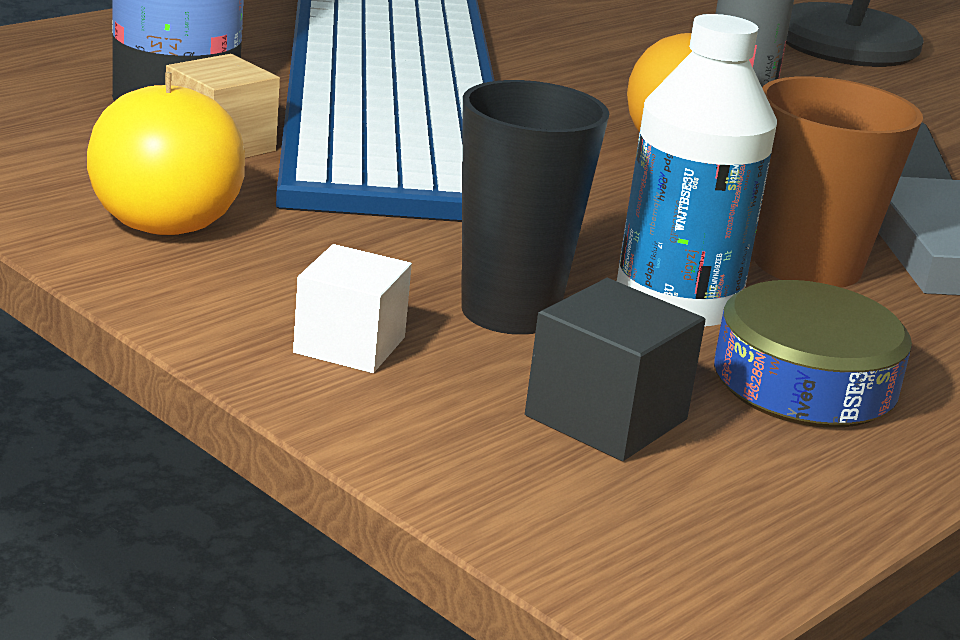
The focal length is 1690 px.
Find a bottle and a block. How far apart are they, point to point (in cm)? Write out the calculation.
Bottle: pixel (700, 173), depth: about 78.5 cm
Block: pixel (613, 367), depth: about 68.7 cm
Gap across the image: about 10.0 cm
Depth gap = 78.5 - 68.7 = 9.8 cm
Total distance = sqrt(gap across the image^2 + depth gap^2) = sqrt(10.0^2 + 9.8^2) = 14.0 cm
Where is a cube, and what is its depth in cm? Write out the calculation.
Pixel: (351, 308)
Edge pixels: (337, 363), (364, 252)
Apparent span = sqrt((364 - 337)^2 + (363 - 252)^2) = 114 px
True span: about 5.3 cm
Depth = focal length * true span / apparent span = 1690 * 5.3 / 114 = 78.6 cm
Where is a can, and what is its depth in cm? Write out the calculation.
Pixel: (812, 353)
Edge pixels: (719, 333), (904, 374)
Apparent span = sqrt((904 - 719)^2 + (374 - 333)^2) = 189 px
True span: about 8.3 cm
Depth = focal length * true span / apparent span = 1690 * 8.3 / 189 = 74.2 cm
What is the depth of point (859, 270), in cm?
88.2
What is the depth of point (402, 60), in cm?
108.3
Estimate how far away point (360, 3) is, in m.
1.185
